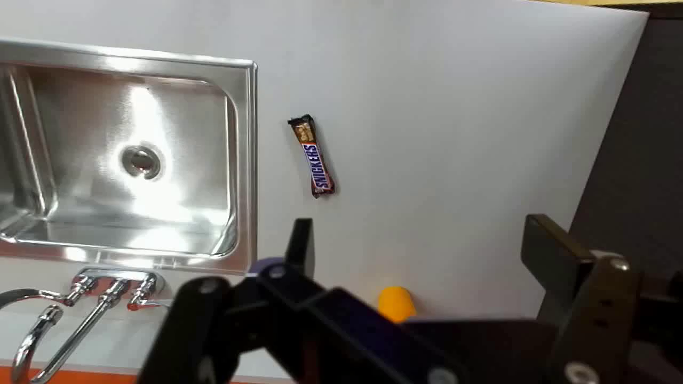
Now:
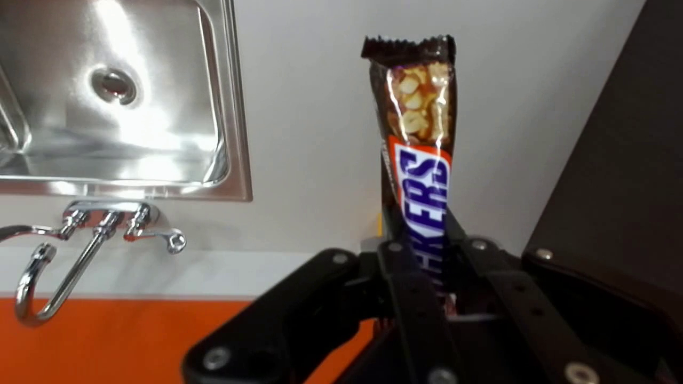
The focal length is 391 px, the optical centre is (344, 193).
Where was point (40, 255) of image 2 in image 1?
[47, 316]
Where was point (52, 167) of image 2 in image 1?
[70, 234]
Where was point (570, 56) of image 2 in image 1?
[556, 151]
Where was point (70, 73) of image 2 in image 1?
[104, 150]
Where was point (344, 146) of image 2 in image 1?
[348, 224]
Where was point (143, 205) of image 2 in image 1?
[150, 274]
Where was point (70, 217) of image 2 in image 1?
[79, 284]
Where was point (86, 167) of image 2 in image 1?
[101, 235]
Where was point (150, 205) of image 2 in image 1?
[157, 275]
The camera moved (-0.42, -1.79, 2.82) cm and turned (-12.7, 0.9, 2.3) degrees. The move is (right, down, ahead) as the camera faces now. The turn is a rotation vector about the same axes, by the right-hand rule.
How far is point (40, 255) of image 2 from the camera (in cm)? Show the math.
In image 1: (47, 316)
Lens distortion: small
With the camera's turn undone = (47, 316) rotated by (12.7, -0.9, -2.3) degrees = (55, 238)
Parallax in y = 238 - 255 = -17 px
Pixels from centre = 238 - 193 = 45 px
Depth = (focal length × move down - pixels from centre × move ahead) / parallax = (391 × (-1.79) - 45 × 2.82) / (-17) = (-699.89 - 126.9) / (-17) = -826.79 / (-17) = 48.6 cm
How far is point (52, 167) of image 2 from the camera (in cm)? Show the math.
In image 1: (70, 234)
Lens distortion: small
With the camera's turn undone = (70, 234) rotated by (12.7, -0.9, -2.3) degrees = (61, 158)
Parallax in x = 61 - 52 = 9 px, too small to triangulate
Depth by eye ≈ 66.5 cm
